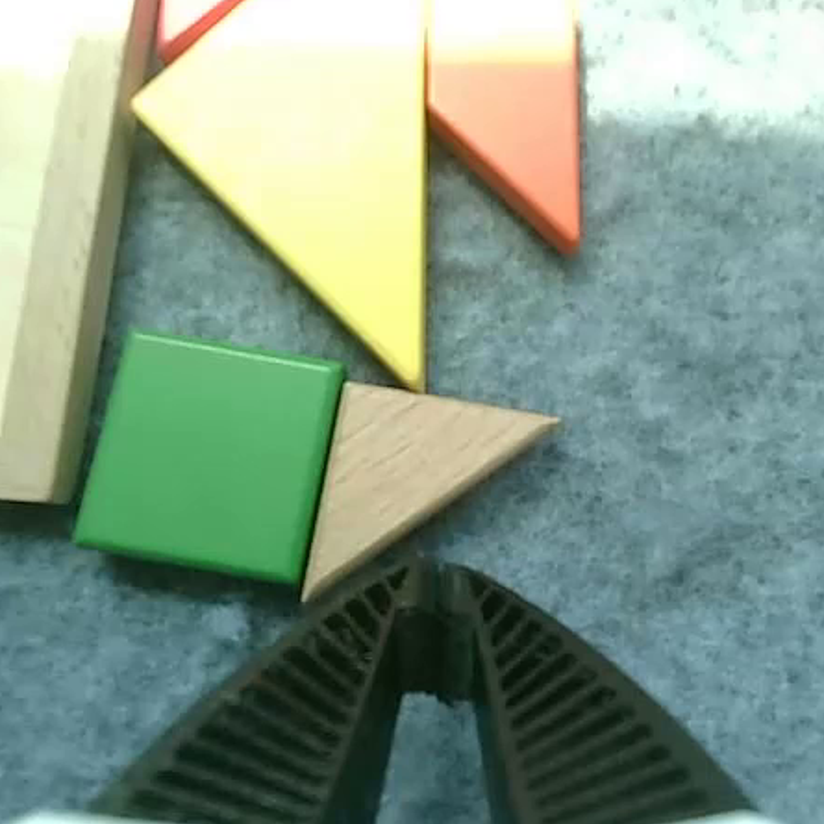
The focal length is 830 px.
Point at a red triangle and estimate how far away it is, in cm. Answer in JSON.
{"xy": [502, 49], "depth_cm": 14.3}
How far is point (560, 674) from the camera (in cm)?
10.5
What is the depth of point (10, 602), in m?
0.132
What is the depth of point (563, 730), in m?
0.090
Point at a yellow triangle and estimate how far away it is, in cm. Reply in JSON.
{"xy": [289, 110], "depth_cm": 13.8}
